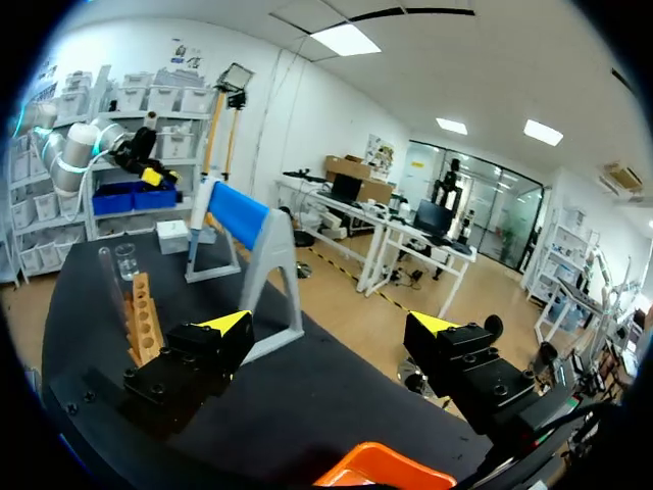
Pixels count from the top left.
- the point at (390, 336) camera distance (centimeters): 152
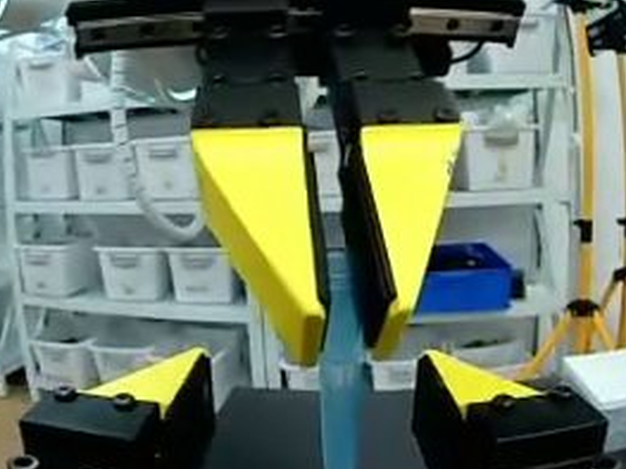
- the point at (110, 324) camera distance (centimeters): 225
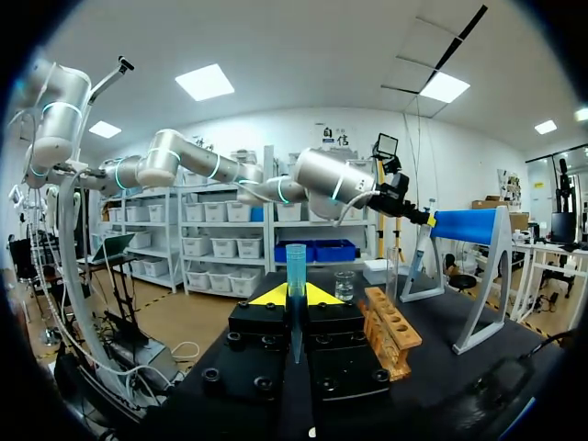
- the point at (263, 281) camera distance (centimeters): 75
